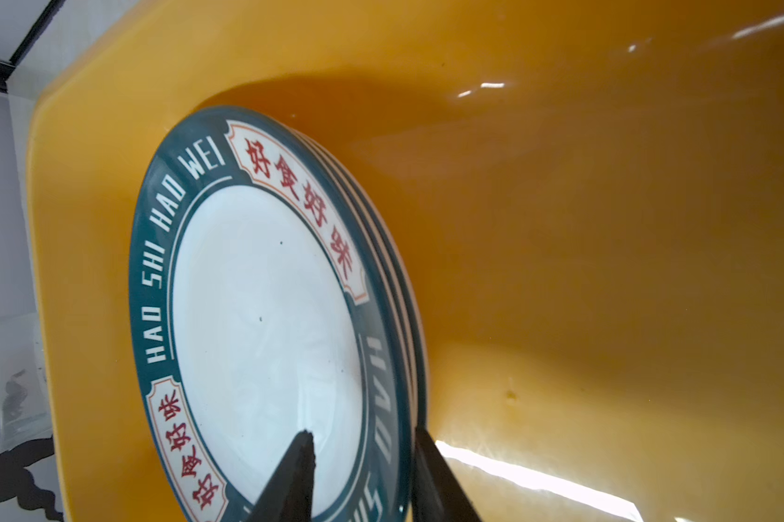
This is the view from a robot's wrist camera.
Relative to my fingers, the plate at column 280, row 343 is on my left.
